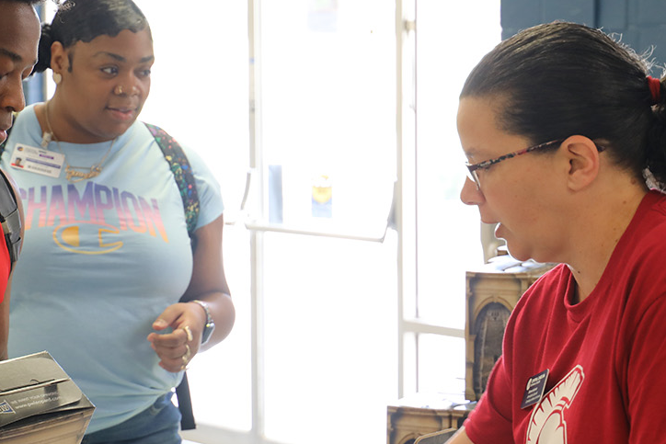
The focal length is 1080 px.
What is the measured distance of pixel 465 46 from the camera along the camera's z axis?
13.7 feet

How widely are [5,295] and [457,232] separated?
9.74 feet

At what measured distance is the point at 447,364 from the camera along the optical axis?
431 centimetres

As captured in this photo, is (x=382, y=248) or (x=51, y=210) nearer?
(x=51, y=210)

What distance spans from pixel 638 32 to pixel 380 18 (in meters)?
1.36

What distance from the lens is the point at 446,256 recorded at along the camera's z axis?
171 inches

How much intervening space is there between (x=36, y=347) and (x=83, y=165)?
1.25 ft

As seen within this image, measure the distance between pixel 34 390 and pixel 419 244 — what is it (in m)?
3.27

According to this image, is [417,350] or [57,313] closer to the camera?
[57,313]

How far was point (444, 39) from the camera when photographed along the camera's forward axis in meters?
4.23

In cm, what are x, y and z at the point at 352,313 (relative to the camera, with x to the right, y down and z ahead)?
(8, 39, 468)

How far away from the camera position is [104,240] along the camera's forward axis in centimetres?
210

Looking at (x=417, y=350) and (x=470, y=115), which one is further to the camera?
(x=417, y=350)

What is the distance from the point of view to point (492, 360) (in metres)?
2.15

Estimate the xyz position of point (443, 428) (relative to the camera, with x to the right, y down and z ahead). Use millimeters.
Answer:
(215, 404, 2119)

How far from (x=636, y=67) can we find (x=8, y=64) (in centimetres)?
77

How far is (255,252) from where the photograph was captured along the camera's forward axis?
490cm

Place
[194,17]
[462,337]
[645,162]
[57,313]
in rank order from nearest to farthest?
[645,162] → [57,313] → [462,337] → [194,17]

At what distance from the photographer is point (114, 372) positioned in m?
2.06

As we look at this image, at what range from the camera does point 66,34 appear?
2.20 m

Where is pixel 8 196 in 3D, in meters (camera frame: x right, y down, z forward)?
(-0.47, -0.04, 1.53)

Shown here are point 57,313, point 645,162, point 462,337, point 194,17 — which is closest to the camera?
point 645,162

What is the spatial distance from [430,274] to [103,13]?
245 cm
